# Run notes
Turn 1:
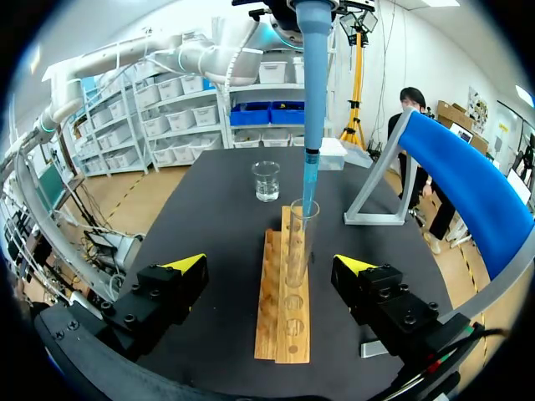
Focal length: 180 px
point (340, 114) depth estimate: 206.0 cm
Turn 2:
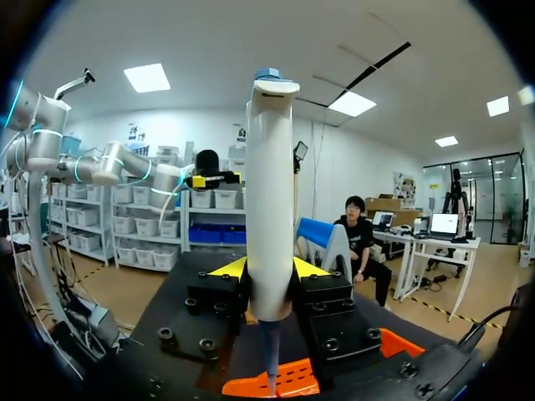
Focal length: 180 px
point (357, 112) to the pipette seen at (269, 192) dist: 317.3 cm
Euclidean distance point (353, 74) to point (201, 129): 239.1 cm
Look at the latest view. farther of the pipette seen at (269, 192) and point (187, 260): Point (187, 260)
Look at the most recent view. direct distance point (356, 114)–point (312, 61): 148.5 cm
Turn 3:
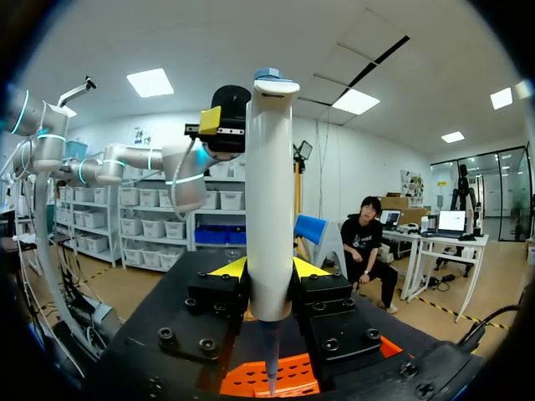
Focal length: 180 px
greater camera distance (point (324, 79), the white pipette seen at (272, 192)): Point (324, 79)
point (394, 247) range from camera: 254.9 cm
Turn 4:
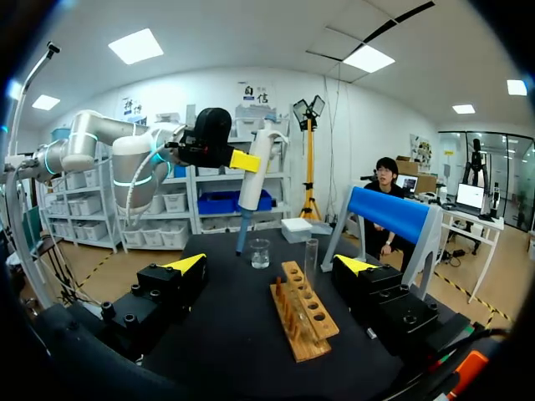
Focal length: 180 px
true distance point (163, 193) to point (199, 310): 229.7 cm
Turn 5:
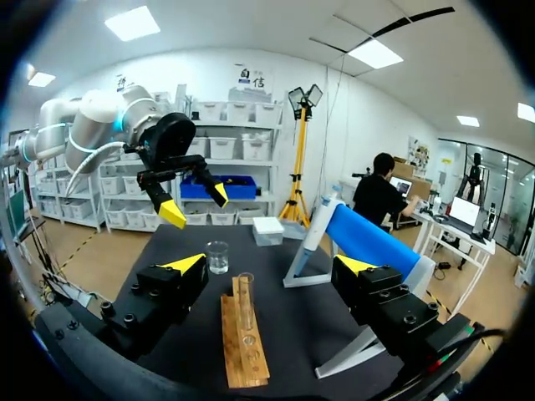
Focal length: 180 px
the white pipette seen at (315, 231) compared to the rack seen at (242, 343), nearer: The rack
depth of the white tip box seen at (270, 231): 65.1 cm
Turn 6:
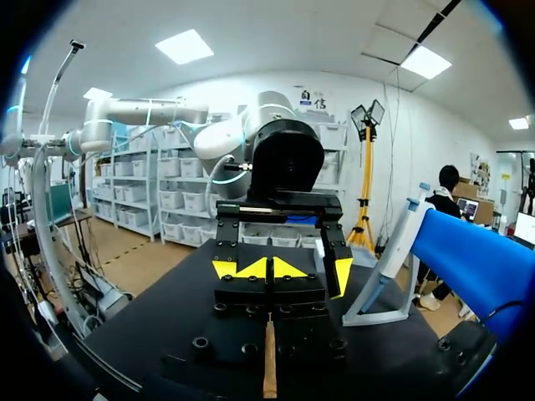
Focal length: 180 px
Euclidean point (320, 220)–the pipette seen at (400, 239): 13.0 cm
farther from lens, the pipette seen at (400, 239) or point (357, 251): Point (357, 251)
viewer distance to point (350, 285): 41.7 cm
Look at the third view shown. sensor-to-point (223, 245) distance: 209.2 cm
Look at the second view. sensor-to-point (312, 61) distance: 153.6 cm
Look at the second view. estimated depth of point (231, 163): 222.1 cm
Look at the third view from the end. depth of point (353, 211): 43.7 cm
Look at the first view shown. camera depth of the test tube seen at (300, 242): 13.7 cm
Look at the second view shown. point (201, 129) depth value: 257.9 cm
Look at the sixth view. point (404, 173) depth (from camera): 207.6 cm
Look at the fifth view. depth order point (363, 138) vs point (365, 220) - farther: Point (363, 138)
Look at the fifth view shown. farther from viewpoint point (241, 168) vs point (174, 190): Point (241, 168)
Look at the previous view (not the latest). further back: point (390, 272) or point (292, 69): Point (292, 69)
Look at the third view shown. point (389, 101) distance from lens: 202.2 cm
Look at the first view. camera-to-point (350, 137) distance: 160.1 cm
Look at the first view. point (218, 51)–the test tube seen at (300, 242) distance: 36.1 cm
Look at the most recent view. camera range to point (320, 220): 18.4 cm
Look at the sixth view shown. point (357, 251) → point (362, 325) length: 34.6 cm
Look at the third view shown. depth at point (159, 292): 43.2 cm
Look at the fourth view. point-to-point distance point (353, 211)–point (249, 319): 37.6 cm
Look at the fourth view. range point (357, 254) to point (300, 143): 220.0 cm
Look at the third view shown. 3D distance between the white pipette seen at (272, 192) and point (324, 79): 241.7 cm
